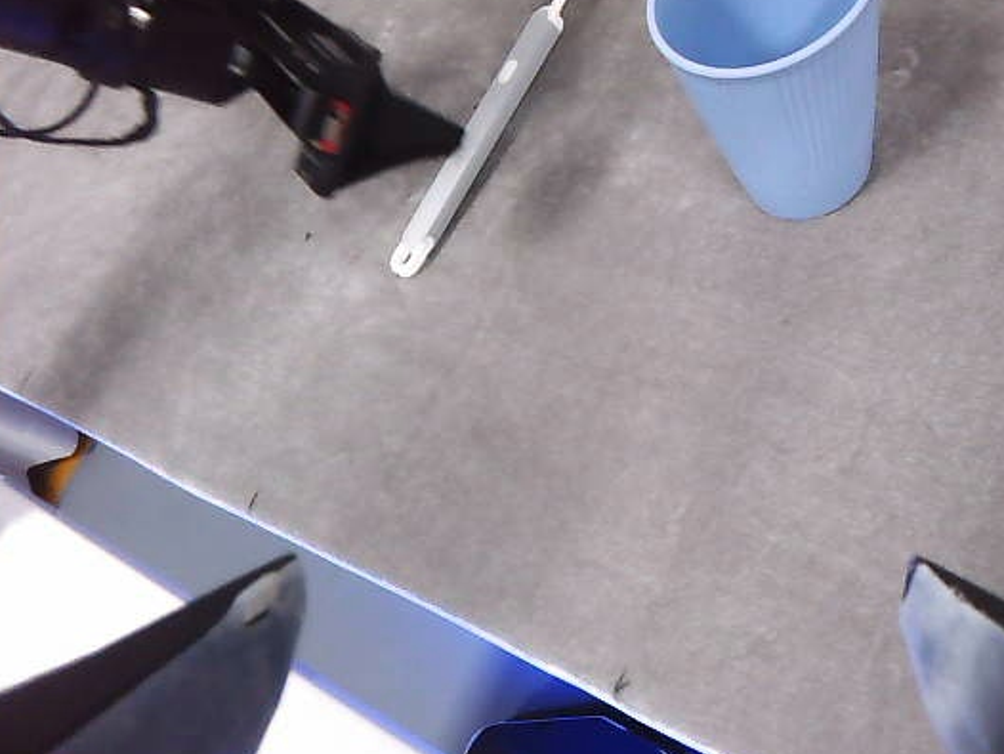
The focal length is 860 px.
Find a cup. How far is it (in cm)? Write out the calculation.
Position in the image: (770, 37)
Endpoints: (684, 87), (875, 87)
Size in pixels = 875 - 684 = 191 px
True size: about 7.3 cm
Depth = focal length * true size / size in pixels = 860 * 7.3 / 191 = 32.9 cm
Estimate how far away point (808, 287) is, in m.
0.369
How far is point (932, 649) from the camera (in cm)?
10.7
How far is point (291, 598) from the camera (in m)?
0.109
